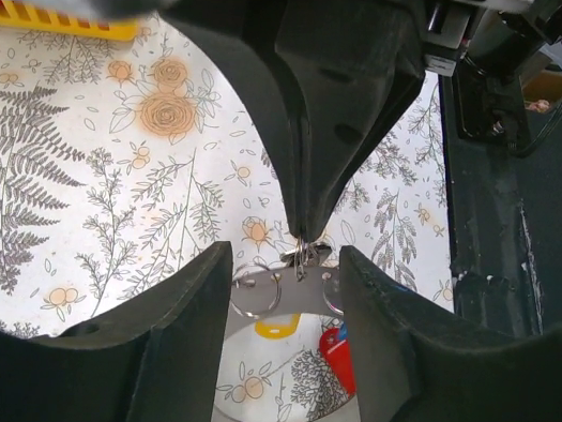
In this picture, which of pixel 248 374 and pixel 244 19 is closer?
pixel 244 19

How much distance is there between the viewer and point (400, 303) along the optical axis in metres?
0.090

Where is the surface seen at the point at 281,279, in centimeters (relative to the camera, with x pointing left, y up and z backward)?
(0.0, -2.9, -18.2)

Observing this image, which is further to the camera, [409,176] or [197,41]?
[409,176]

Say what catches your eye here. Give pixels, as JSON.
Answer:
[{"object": "yellow key", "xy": [270, 325]}, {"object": "band", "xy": [276, 292]}, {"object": "red key", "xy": [342, 352]}]

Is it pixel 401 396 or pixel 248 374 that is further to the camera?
pixel 248 374

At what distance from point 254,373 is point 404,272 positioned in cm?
13.0

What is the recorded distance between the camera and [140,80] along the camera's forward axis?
33.7 centimetres

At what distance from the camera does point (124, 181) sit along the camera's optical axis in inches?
11.88

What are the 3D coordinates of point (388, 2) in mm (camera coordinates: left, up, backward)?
(-18, 35, -69)

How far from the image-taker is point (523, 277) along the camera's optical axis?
327 millimetres

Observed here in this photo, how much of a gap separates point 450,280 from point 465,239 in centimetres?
3.9

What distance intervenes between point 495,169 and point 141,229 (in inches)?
11.76

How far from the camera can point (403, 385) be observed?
0.227 ft

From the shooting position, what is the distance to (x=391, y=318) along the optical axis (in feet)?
0.267

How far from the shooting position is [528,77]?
1.355 feet

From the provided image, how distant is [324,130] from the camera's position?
0.377 feet
